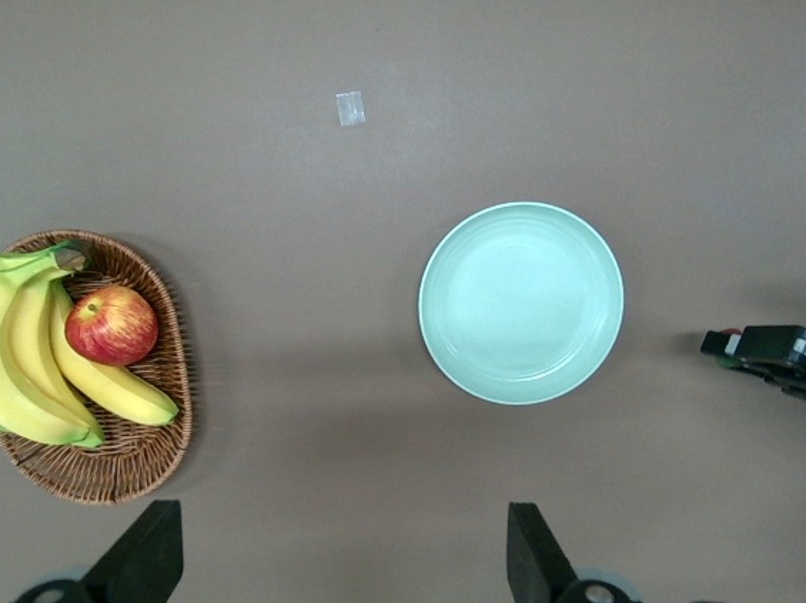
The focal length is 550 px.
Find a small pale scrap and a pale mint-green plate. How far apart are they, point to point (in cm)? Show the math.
Small pale scrap: at (350, 103), depth ≈ 53.0 cm
Pale mint-green plate: at (521, 302), depth ≈ 55.0 cm
Offset in the image plane ≈ 25.6 cm
Depth offset = 55.0 - 53.0 = 2.0 cm
Distance = √(offset in the image plane² + depth offset²) = √(25.6² + 2.0²) = 25.7 cm
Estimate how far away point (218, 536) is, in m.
0.599
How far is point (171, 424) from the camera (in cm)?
56.4
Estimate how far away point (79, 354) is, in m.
0.505
